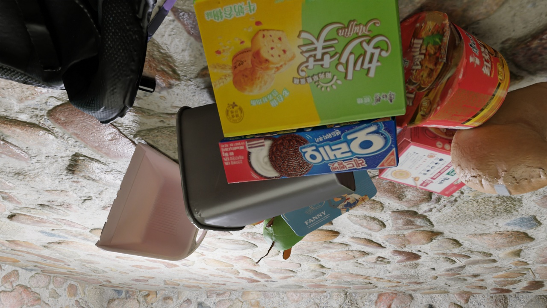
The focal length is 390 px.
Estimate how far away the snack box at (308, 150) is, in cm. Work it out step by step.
Edge pixels: (222, 159), (397, 142)
True size ≈ 21.0 cm
Apparent size = √((397 − 222)² + (159 − 142)²) = 176 px
Depth = focal length × true size / apparent size = 390 × 21.0 / 176 = 46.5 cm
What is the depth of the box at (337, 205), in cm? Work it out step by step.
Edge pixels: (290, 227), (371, 178)
True size ≈ 17.1 cm
Apparent size = √((371 − 290)² + (227 − 178)²) = 95 px
Depth = focal length × true size / apparent size = 390 × 17.1 / 95 = 70.2 cm
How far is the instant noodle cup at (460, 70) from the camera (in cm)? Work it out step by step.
Edge pixels: (445, 13), (446, 128)
True size ≈ 14.2 cm
Apparent size = √((446 − 445)² + (128 − 13)²) = 115 px
Depth = focal length × true size / apparent size = 390 × 14.2 / 115 = 48.2 cm
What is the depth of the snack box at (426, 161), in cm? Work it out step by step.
Edge pixels: (378, 176), (458, 176)
True size ≈ 12.4 cm
Apparent size = 458 − 378 = 80 px
Depth = focal length × true size / apparent size = 390 × 12.4 / 80 = 60.5 cm
